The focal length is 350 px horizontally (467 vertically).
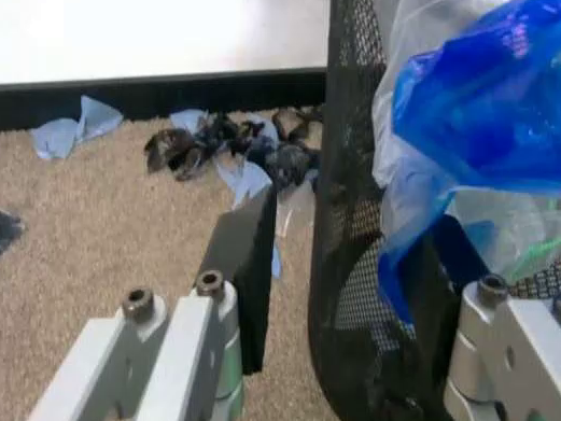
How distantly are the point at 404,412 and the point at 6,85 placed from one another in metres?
0.528

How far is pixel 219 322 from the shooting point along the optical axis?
0.289ft

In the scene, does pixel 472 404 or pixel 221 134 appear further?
pixel 221 134

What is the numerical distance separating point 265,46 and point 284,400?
356 millimetres

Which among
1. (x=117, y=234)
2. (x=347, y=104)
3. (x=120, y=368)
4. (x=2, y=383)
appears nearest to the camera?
(x=120, y=368)

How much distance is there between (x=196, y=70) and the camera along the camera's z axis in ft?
1.623

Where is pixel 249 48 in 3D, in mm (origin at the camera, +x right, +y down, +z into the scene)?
(-43, -170, 494)

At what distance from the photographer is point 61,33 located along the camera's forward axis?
0.434 meters

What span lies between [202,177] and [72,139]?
6.99 inches

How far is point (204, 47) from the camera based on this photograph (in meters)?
0.480

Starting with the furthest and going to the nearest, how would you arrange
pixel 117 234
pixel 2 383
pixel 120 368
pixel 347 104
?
pixel 117 234
pixel 2 383
pixel 347 104
pixel 120 368

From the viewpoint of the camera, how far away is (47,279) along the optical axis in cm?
36.0

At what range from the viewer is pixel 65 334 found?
13.02 inches

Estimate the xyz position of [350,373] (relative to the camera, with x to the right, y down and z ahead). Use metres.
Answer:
(0.057, 0.099, 0.279)

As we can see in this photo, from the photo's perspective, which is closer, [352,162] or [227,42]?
[352,162]

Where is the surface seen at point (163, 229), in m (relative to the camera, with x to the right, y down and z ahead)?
(-0.132, 0.017, 0.404)

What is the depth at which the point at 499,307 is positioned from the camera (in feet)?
0.259

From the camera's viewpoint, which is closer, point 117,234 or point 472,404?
point 472,404

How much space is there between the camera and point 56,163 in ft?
1.479

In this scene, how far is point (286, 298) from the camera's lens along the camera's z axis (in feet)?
1.200

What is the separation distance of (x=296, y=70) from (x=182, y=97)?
16.9cm

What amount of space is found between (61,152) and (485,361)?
507 mm

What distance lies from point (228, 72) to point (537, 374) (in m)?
0.489
